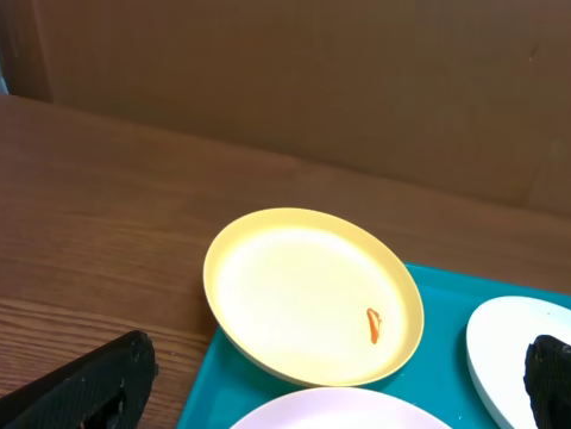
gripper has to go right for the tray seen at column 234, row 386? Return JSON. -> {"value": false}
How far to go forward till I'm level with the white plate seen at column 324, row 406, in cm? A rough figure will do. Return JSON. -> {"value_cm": 9}
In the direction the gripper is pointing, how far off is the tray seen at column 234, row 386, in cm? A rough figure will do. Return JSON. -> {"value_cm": 11}
